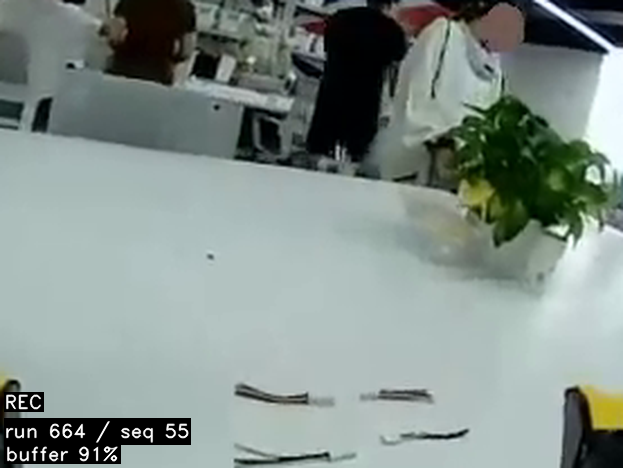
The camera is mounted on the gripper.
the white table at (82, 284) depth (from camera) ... 49 cm
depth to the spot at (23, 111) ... 207 cm
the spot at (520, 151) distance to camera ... 79 cm
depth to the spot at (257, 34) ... 432 cm
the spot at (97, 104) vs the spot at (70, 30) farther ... the spot at (70, 30)
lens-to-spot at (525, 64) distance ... 629 cm
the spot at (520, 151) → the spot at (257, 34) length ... 406 cm
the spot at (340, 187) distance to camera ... 125 cm
